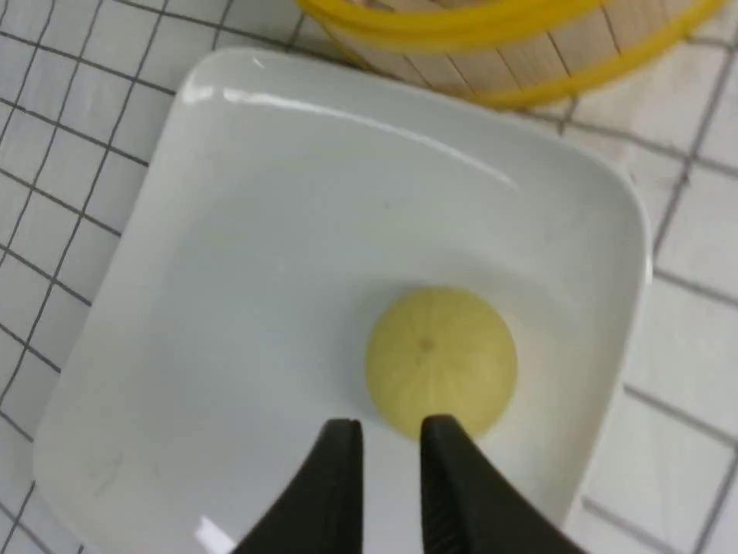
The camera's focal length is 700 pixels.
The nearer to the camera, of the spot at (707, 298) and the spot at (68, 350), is the spot at (707, 298).
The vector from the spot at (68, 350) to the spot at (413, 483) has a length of 8.5in.
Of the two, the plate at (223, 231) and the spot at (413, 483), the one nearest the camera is the spot at (413, 483).
